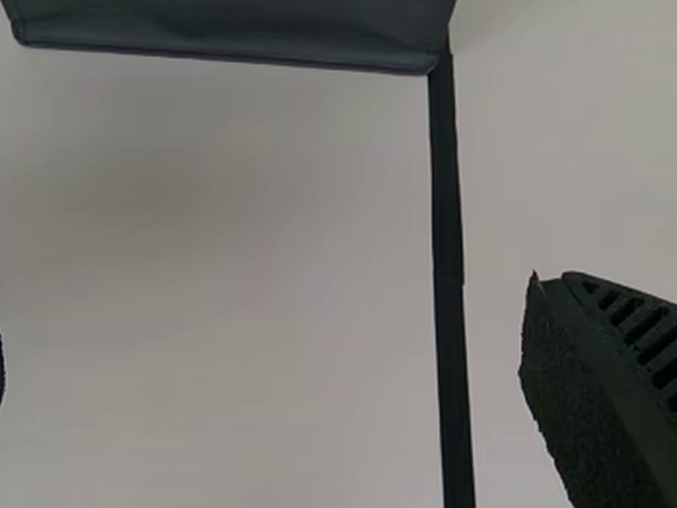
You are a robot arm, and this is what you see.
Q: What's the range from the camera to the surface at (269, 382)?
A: It's about 43.4 centimetres away.
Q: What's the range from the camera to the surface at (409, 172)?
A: It's about 50.0 centimetres away.
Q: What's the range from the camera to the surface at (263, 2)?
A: It's about 48.8 centimetres away.
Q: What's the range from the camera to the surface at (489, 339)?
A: It's about 45.6 centimetres away.
